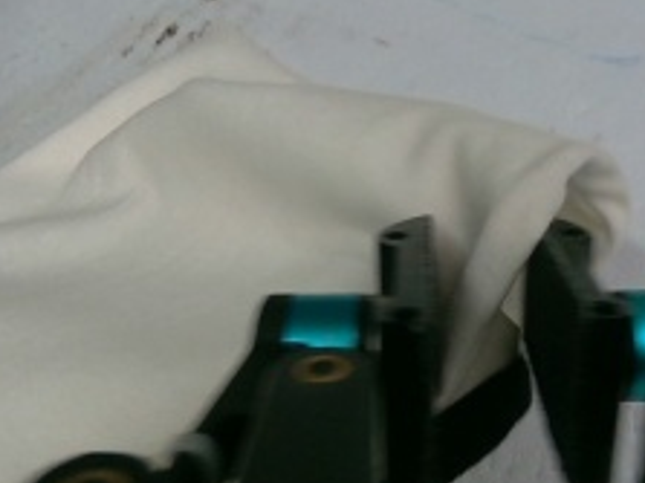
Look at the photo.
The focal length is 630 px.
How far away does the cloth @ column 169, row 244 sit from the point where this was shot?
17.4 centimetres
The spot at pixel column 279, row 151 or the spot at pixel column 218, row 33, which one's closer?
the spot at pixel column 279, row 151
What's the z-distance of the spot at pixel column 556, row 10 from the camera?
18.9 centimetres
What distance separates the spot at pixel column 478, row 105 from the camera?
18.1 centimetres
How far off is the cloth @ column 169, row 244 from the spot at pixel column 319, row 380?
11.3 centimetres
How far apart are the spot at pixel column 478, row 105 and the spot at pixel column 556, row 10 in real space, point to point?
4.3 centimetres
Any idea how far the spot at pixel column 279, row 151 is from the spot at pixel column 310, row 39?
7.2 centimetres
